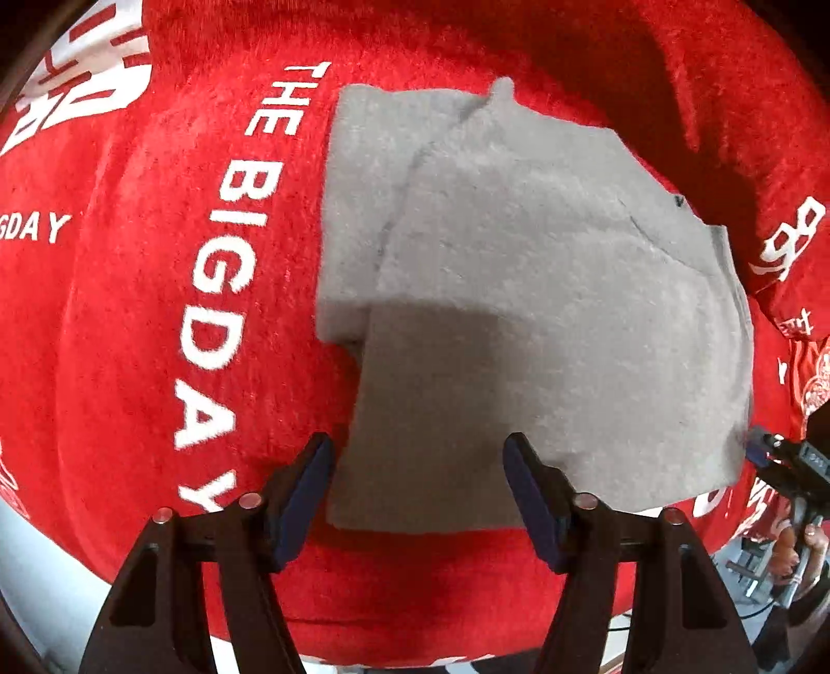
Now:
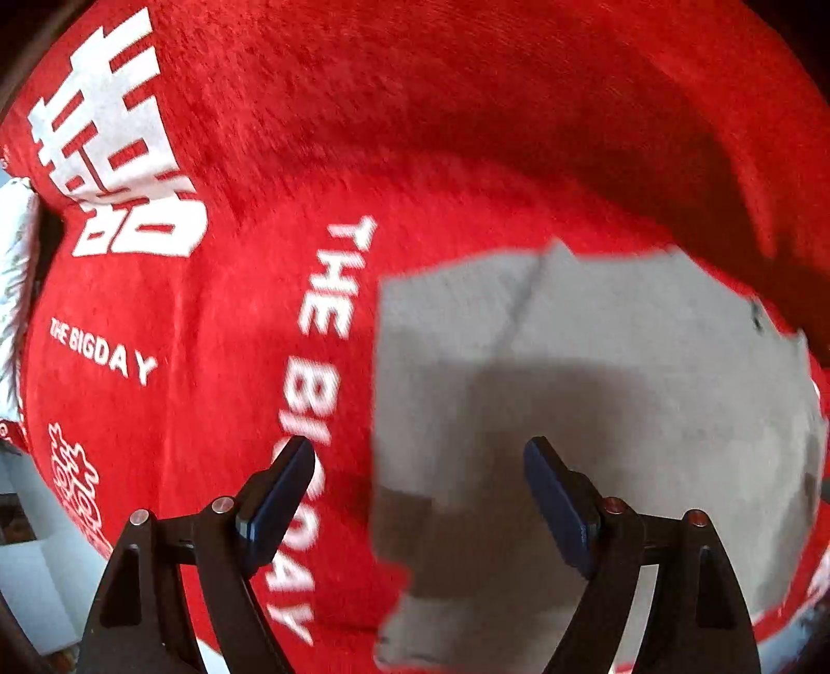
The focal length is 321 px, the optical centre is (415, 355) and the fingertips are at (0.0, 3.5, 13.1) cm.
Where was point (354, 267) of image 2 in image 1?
[308, 88]
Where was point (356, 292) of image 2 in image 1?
[308, 104]
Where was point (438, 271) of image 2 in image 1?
[391, 92]
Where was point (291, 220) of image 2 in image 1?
[244, 64]
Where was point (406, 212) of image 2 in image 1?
[364, 59]
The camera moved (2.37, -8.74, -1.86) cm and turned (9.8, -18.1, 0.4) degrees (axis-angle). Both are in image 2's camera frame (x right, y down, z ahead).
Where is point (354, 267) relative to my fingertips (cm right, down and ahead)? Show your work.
Same point in image 1: (308, 88)
Lens distortion: too large to triangulate
Depth ≈ 21.3 cm
Right of the camera ≈ -4.3 cm
Down from the camera ≈ -6.1 cm
From the fingertips = (right, down, depth) - fingertips = (-4.3, -6.1, 21.3) - (0.0, 3.5, 13.1) = (-4.3, -9.6, 8.2) cm
Is that point where the fingertips would close? no
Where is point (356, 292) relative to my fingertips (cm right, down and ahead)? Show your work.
Same point in image 1: (308, 104)
Lens distortion: too large to triangulate
Depth ≈ 20.7 cm
Right of the camera ≈ -3.9 cm
Down from the camera ≈ -4.2 cm
From the fingertips = (right, down, depth) - fingertips = (-3.9, -4.2, 20.7) - (0.0, 3.5, 13.1) = (-3.9, -7.7, 7.6) cm
Is that point where the fingertips would close? no
